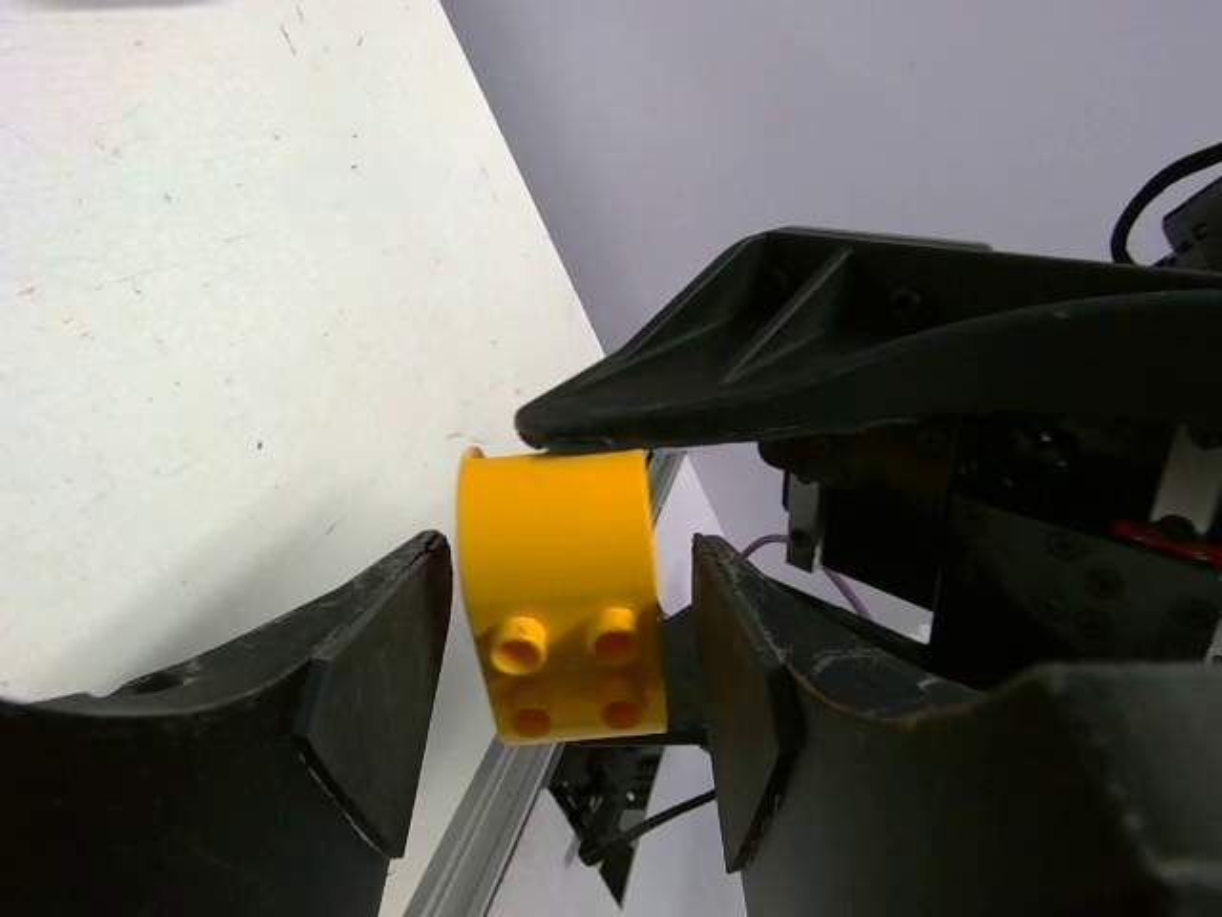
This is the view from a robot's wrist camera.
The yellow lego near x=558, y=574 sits 12.3 cm from the camera.
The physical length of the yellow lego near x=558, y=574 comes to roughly 5.2 cm.
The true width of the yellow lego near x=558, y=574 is 3.2 cm.
